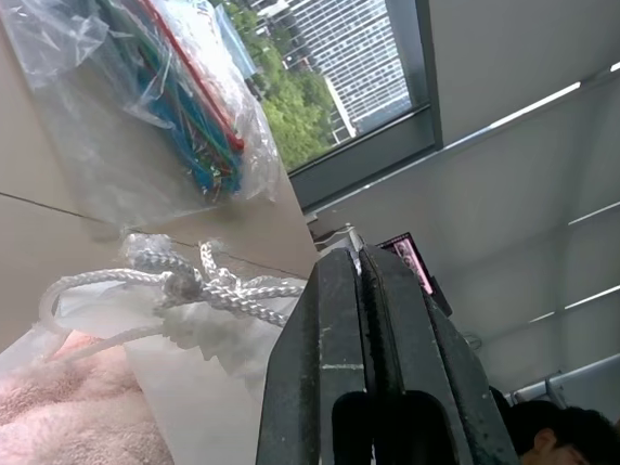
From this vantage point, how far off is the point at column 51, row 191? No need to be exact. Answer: 9 inches
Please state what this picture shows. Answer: The picture shows a dark gripper near a white drawstring bag holding pink fluffy material, with a clear plastic bag of colourful items beside it and a window in the background.
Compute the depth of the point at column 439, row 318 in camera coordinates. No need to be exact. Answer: 3 inches
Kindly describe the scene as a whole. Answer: The view is tilted, with a dark two-jawed gripper pointing into an indoor space from the bottom of the image. On a light surface at the left are a pale bag with a knotted white cord, containing pink fluffy material, and a clear plastic bag containing blue, green and red items. Behind them are a window overlooking trees and a tall building, pale grey panels, and part of a person's dark-haired head at the lower right.
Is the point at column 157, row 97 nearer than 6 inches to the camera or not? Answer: No
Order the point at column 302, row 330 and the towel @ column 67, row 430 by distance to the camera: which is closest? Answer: The point at column 302, row 330
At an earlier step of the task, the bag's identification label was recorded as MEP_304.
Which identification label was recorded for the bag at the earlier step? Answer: The label was MEP_304.
